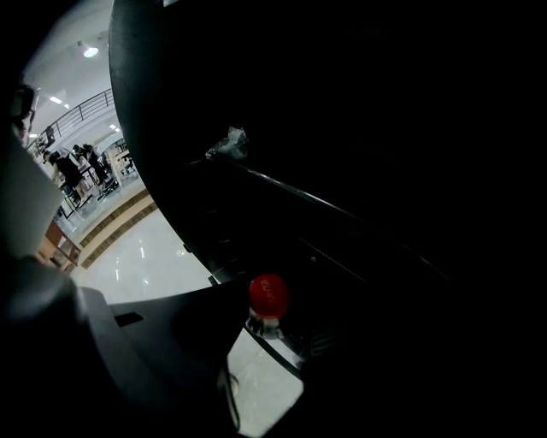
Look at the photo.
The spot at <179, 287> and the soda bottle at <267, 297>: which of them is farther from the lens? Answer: The spot at <179, 287>.
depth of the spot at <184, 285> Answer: 0.662m.
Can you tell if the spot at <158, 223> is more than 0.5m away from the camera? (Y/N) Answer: Y.
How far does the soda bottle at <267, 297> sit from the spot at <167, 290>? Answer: 0.960m.
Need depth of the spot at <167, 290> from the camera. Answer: 0.626m.
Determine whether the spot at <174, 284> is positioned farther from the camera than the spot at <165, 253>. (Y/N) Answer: N.
